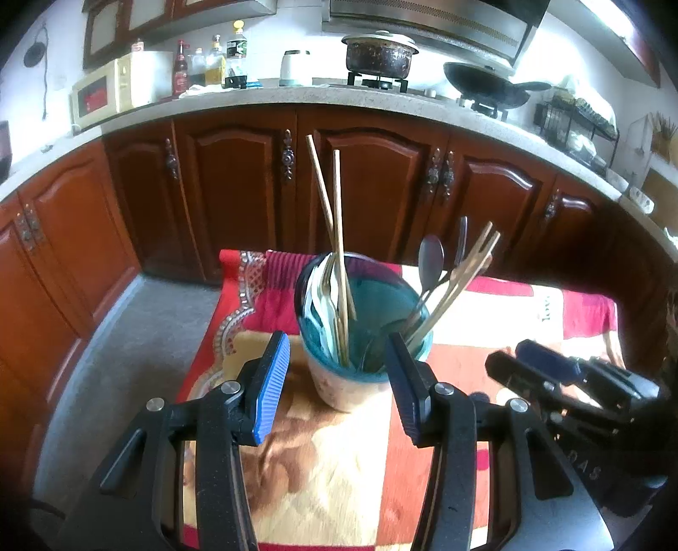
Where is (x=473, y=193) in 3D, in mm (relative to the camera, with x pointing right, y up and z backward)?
(404, 248, -660)

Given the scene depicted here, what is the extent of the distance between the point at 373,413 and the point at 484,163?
27.18 inches

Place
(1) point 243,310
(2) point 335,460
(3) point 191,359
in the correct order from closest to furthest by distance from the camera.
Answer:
(2) point 335,460 → (1) point 243,310 → (3) point 191,359

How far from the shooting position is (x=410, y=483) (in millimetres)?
203

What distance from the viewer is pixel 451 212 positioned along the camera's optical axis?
0.71 metres

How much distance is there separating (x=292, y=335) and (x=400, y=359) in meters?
0.27

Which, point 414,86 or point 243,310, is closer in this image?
point 243,310

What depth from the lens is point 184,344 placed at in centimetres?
86.5

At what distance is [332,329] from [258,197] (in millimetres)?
637

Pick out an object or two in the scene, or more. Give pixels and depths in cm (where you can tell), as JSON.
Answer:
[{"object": "patterned tablecloth", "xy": [331, 466], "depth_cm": 21.8}, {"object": "metal spoon", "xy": [431, 259], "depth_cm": 22.2}, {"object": "wok", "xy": [487, 85], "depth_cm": 56.0}, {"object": "microwave", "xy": [110, 91]}, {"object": "pot", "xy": [379, 53]}]

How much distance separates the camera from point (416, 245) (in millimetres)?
809

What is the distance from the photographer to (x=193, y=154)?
0.66 meters

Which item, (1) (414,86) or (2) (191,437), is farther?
(1) (414,86)

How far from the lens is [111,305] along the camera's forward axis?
33.12 inches

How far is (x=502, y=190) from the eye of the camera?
63.6 cm

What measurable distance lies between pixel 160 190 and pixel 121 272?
47.0 cm

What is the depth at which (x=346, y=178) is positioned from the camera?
692 millimetres

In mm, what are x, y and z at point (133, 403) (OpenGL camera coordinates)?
(-720, -450, -643)
